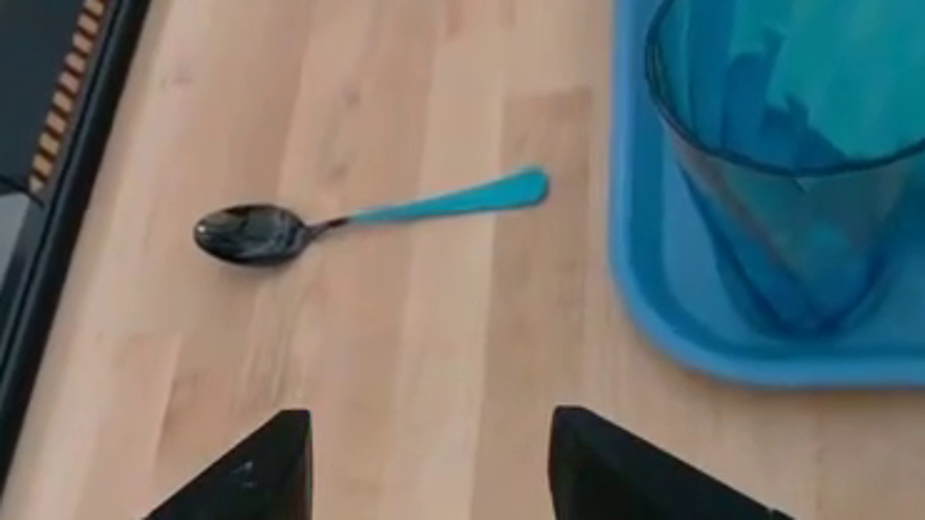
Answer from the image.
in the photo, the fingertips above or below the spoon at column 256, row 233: below
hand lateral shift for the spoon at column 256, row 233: 70 millimeters left
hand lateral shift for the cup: 141 millimeters right
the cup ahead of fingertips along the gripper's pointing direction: 172 millimeters
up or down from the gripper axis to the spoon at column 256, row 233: down
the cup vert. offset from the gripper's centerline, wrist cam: 50 millimeters up
